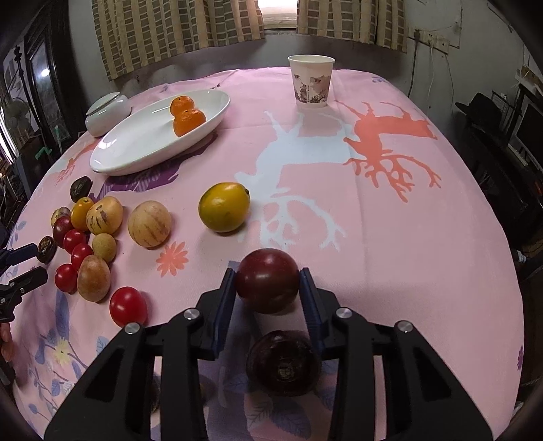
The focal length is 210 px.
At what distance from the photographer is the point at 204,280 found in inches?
5.71

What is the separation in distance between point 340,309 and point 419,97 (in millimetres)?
1181

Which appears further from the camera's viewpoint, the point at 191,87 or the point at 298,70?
the point at 191,87

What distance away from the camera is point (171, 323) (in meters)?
0.067

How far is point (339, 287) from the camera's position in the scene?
0.130 meters

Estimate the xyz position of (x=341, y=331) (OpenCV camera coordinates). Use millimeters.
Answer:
(28, 42, 70)

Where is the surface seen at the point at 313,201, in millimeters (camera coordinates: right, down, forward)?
(38, -17, 175)

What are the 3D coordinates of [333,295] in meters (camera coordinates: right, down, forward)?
(0.030, 0.035, 0.090)

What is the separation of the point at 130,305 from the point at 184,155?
0.198 metres

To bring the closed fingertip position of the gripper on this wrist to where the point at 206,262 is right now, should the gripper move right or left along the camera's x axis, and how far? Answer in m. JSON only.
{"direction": "left", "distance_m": 0.049}

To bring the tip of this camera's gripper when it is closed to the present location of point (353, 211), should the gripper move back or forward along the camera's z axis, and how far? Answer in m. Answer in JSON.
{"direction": "forward", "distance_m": 0.033}

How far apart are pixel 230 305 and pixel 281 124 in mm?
247

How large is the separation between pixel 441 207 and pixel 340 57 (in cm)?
94.2

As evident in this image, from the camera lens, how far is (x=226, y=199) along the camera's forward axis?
14.9cm

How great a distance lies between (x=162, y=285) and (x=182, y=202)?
87 millimetres

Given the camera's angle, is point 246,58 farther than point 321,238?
Yes

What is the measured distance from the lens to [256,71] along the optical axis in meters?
0.447

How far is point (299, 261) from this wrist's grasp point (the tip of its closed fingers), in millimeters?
28

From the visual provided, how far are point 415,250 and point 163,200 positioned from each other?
238mm

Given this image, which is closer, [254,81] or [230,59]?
[254,81]

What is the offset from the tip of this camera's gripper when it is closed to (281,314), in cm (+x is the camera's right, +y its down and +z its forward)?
(0.7, 2.4, -0.3)

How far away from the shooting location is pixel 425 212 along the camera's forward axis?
0.148 meters

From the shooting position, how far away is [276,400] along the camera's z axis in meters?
0.092

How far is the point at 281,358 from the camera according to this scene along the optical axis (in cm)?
9.3

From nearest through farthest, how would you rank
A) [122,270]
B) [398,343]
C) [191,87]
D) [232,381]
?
[398,343], [232,381], [122,270], [191,87]

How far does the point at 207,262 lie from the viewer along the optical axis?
6.06 inches

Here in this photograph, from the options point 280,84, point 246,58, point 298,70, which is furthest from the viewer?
point 246,58
